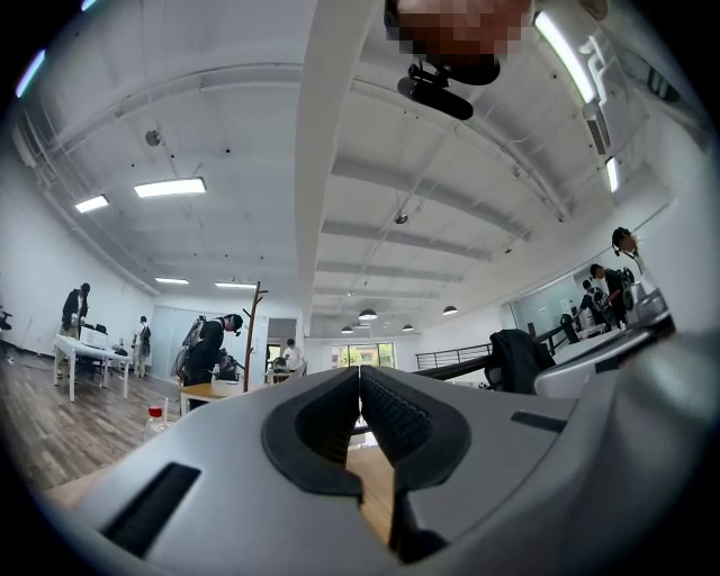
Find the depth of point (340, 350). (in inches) Roughly 286.2 inches.
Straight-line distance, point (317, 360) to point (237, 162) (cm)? Roughly 708.1 centimeters.
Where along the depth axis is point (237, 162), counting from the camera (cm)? Roughly 199.7 centimeters.
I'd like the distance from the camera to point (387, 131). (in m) Roughly 1.826 meters.
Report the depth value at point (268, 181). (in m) Roughly 2.447 meters.
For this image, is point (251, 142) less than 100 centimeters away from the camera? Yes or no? No.
